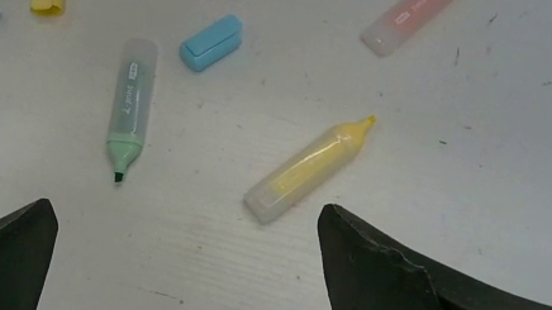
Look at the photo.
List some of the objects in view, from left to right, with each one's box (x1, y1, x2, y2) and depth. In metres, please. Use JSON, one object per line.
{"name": "green marker", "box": [106, 39, 158, 183], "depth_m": 0.324}
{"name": "blue container", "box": [180, 14, 242, 72], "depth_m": 0.343}
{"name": "yellow marker", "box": [244, 116, 376, 224], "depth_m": 0.316}

